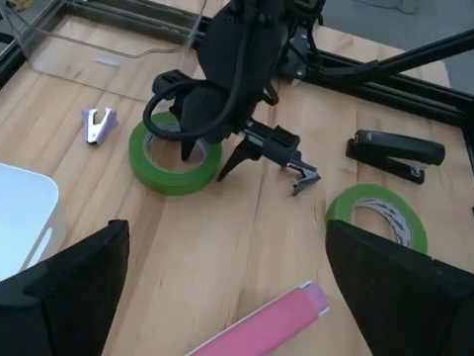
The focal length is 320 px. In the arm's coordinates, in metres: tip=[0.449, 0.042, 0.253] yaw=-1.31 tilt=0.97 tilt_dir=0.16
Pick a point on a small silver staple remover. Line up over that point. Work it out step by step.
Small silver staple remover: at (99, 128)
Where the gripper would land: (176, 347)
Gap right in the image ≈ -0.116 m
Gap up in the image ≈ 0.255 m
Image right, in the arm's axes = (cos(yaw), sin(yaw)) = (cos(-1.31), sin(-1.31)) = (0.258, -0.966)
Image up, in the arm's axes = (-sin(yaw), cos(yaw)) = (0.966, 0.258)
Move = gap right × image right + gap up × image up = -0.116 × (0.258, -0.966) + 0.255 × (0.966, 0.258) = (0.216, 0.178) m
New position = tip + move = (0.449, 0.042) + (0.216, 0.178) = (0.665, 0.220) m
Distance to move = √(0.216² + 0.178²) = 0.280 m
Already lined up (within 0.02 m)? 0.280 ≥ 0.02, so no
